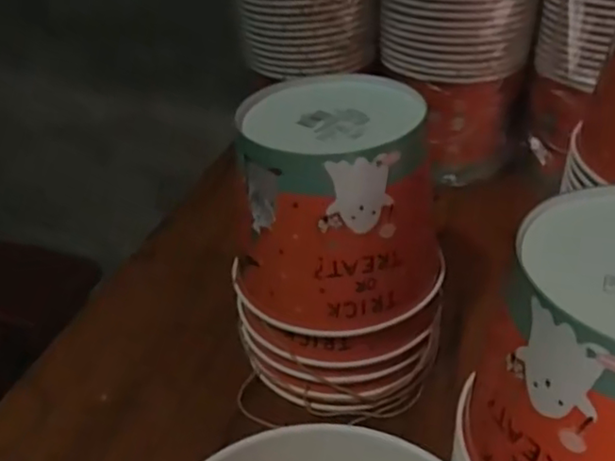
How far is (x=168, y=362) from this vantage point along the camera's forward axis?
54.6 centimetres

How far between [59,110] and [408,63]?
818 mm

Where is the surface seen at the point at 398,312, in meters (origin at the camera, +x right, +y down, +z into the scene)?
(0.064, 0.058, 0.445)

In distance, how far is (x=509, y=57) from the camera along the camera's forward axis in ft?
2.16

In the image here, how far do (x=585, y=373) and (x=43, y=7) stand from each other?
106.2cm

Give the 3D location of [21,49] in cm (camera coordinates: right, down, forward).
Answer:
(-51.5, -32.6, 112.8)

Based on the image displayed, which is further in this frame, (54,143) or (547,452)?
(54,143)

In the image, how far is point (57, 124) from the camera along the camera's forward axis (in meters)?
1.25

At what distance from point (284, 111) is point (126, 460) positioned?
283 millimetres

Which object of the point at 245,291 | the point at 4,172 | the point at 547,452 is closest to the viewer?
the point at 547,452

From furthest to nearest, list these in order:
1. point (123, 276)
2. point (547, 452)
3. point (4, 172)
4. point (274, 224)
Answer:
point (4, 172)
point (123, 276)
point (274, 224)
point (547, 452)

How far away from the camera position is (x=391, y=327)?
0.46 meters

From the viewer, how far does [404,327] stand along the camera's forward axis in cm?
46.4

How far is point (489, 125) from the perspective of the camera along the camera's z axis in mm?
695

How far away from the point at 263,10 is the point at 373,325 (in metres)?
0.39

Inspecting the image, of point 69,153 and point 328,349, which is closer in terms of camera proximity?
point 328,349

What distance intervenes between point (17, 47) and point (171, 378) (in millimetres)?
855

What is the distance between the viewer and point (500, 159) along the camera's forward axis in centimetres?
72.7

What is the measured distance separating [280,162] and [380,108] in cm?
10.0

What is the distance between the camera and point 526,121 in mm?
715

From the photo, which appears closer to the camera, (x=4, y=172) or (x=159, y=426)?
(x=159, y=426)

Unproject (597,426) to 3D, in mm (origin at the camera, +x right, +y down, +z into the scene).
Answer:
(124, 84, 271)

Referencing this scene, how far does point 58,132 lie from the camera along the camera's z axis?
1.26 m
